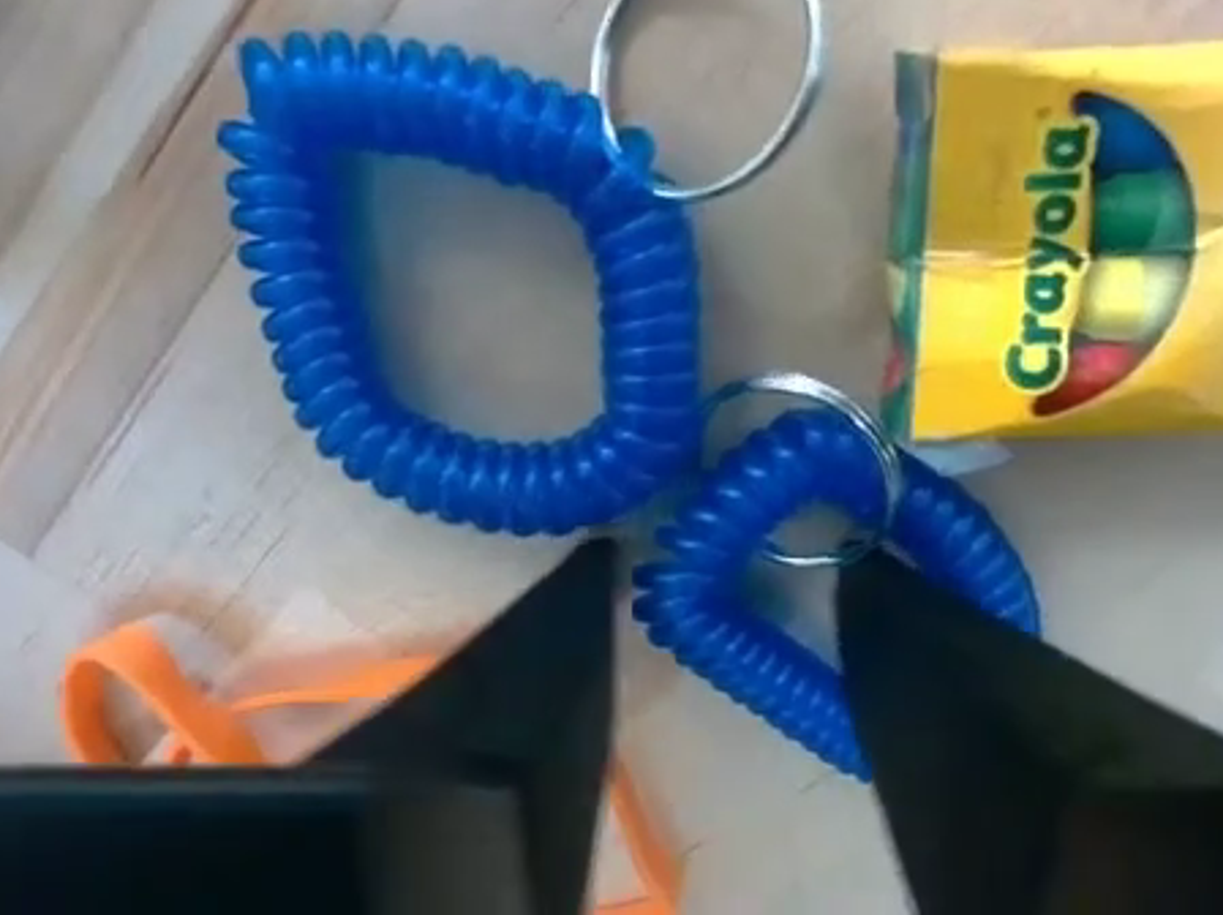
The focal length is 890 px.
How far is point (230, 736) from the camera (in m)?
0.12
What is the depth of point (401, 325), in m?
0.09
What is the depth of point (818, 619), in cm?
10.2
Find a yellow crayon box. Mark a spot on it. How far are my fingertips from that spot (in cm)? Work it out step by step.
Where the fingertips would meet: pixel (719, 588), depth ≈ 11.0 cm
Yellow crayon box: pixel (1197, 249), depth ≈ 7.4 cm
Forward = object depth − fingertip depth = 7.4 − 11.0 = -3.6 cm
Right of the fingertips ≈ 3.7 cm
Down from the fingertips ≈ -3.5 cm
Straight-line distance = √(forward² + right² + down²) = √((-3.6)² + 3.7² + (-3.5)²) = 6.2 cm
